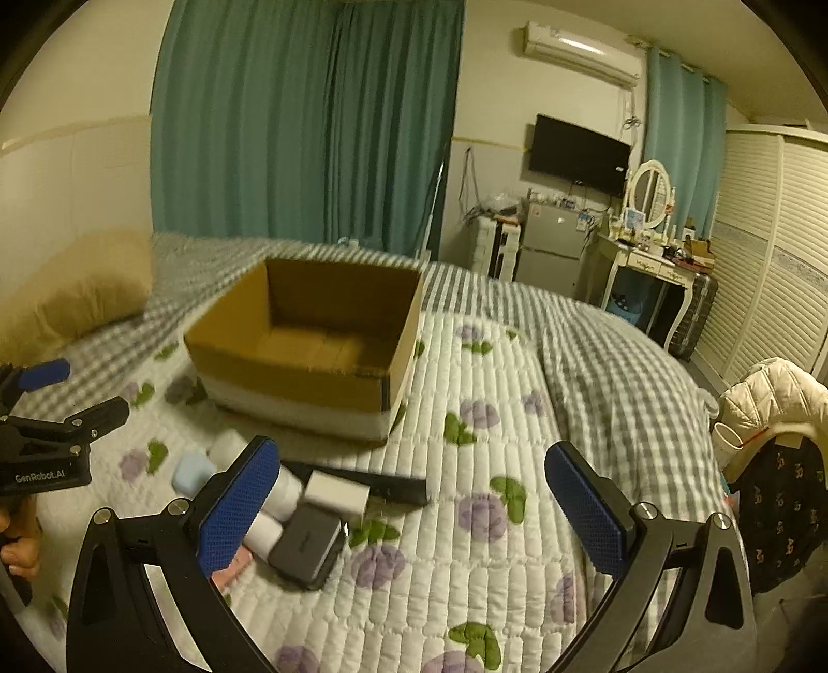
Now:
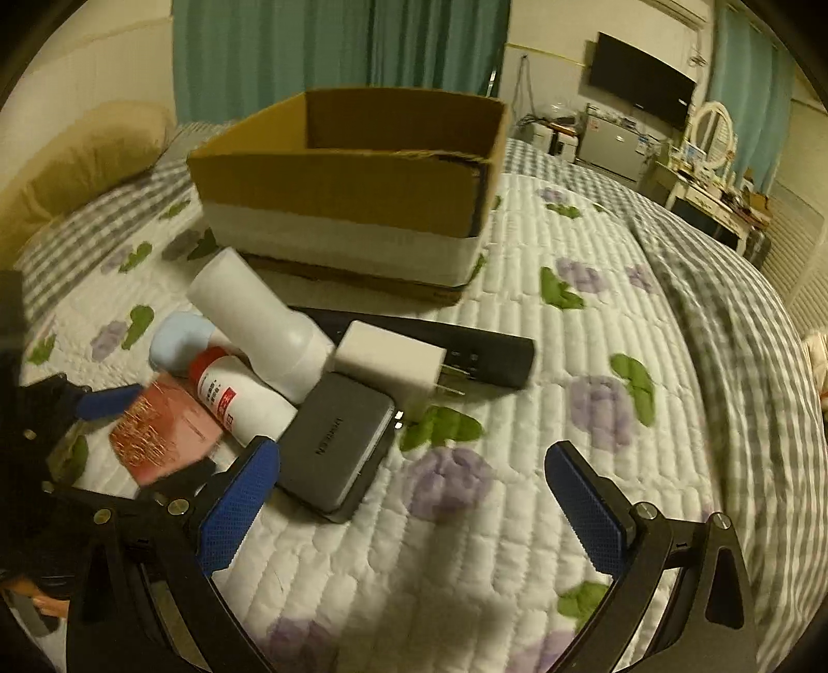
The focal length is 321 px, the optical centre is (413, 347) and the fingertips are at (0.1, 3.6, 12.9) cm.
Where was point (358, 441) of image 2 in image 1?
[322, 544]
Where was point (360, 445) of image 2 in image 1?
[323, 547]
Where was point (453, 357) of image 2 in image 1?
[376, 492]
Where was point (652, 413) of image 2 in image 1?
[523, 514]
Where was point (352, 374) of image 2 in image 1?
[315, 504]
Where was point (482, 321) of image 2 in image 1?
[401, 459]
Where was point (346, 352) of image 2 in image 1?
[311, 493]
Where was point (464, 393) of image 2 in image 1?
[387, 511]
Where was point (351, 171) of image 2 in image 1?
[302, 377]
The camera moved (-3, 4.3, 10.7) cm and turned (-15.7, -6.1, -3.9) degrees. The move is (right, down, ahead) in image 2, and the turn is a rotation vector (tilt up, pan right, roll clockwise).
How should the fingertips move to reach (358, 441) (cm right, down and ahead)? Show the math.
Same point in image 1: (322, 544)
Lens distortion: too large to triangulate
Depth: about 13.5 cm
Right of the camera: about -2.4 cm
Down from the camera: about 4.1 cm
Offset = (right, down, depth) - fingertips = (-2.4, 4.1, 13.5) - (0.1, 3.6, 12.9) = (-2.5, 0.5, 0.6) cm
Between the fingers? maybe
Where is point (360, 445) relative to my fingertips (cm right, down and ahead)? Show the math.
Same point in image 1: (323, 547)
Lens distortion: too large to triangulate
Depth: about 13.4 cm
Right of the camera: about -2.3 cm
Down from the camera: about 4.3 cm
Offset = (right, down, depth) - fingertips = (-2.3, 4.3, 13.4) - (0.1, 3.6, 12.9) = (-2.4, 0.7, 0.5) cm
Between the fingers? maybe
